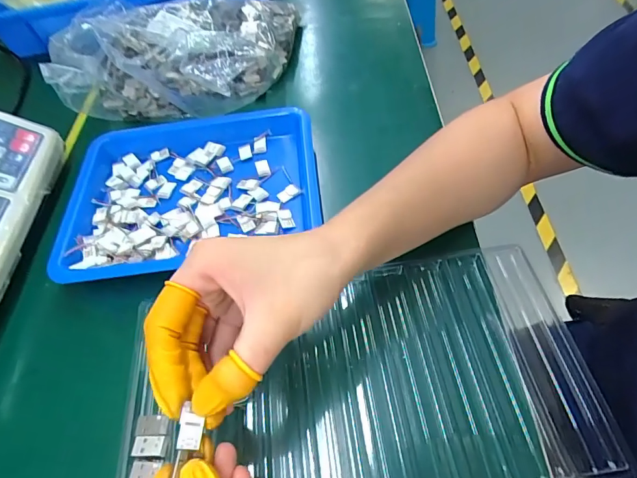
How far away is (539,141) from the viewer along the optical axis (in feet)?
1.068

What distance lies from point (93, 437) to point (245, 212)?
0.201 meters

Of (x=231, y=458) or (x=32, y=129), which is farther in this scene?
(x=32, y=129)

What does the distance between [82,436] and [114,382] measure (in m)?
0.040

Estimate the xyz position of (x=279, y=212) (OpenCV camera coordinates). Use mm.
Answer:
(-34, -23, 354)

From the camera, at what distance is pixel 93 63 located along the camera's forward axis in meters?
0.360

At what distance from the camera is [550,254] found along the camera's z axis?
1130 millimetres

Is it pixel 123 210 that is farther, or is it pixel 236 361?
pixel 123 210

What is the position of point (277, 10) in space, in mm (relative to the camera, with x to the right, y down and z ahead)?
(-49, -275, 499)

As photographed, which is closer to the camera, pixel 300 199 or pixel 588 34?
pixel 300 199

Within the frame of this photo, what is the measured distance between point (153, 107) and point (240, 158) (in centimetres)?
13.6

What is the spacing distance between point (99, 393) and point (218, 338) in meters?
0.143

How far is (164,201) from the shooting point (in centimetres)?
37.9

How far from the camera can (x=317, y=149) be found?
591mm

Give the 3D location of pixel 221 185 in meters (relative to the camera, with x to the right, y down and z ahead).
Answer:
(-0.089, -0.049, 0.380)

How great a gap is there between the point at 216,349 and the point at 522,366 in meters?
0.196

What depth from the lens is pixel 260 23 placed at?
45.0 cm

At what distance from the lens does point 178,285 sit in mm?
201

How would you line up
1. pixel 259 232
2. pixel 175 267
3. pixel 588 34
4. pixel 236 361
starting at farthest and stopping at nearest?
1. pixel 588 34
2. pixel 259 232
3. pixel 175 267
4. pixel 236 361

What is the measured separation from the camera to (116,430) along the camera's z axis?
0.298 metres

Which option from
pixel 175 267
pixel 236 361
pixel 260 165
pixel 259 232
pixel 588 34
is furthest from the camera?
pixel 588 34

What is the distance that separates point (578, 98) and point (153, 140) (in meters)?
0.364

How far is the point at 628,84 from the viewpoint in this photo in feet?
0.766
